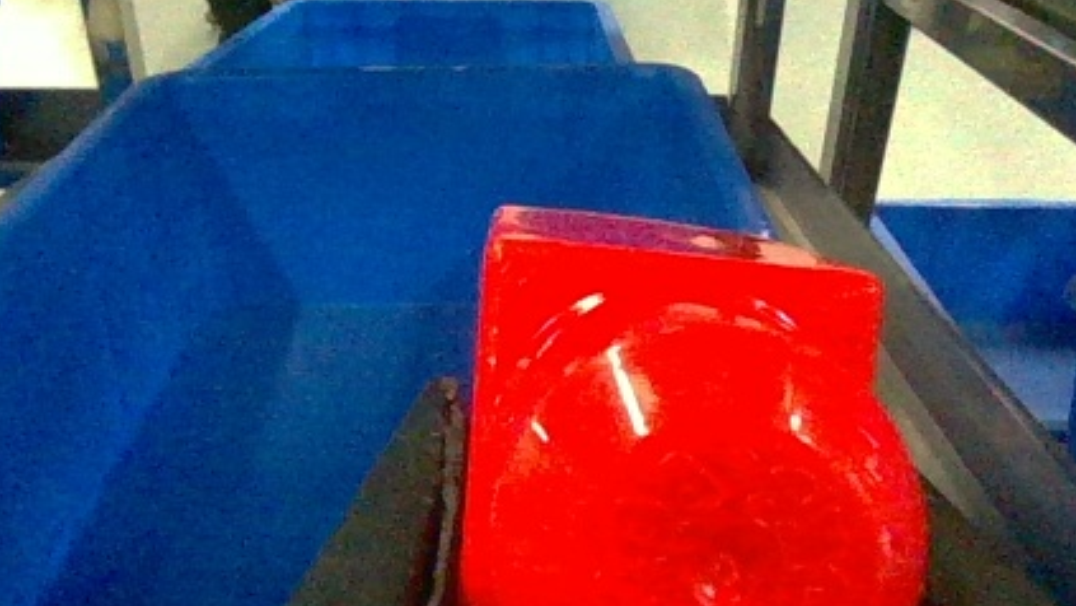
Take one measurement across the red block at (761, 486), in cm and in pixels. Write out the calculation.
Physical size ≈ 3.1 cm
Endpoints: (466, 464), (925, 499)
Apparent size = √((925 - 466)² + (499 - 464)²) = 460 px
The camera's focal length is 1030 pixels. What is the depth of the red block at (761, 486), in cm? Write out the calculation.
Depth = focal length · physical size / apparent size = 1030 · 3.1 / 460 = 6.9 cm
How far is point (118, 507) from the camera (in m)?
0.50
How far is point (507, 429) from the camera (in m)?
0.07
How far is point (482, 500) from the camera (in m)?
0.07
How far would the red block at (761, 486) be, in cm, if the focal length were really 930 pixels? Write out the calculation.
Depth = focal length · physical size / apparent size = 930 · 3.1 / 460 = 6.3 cm
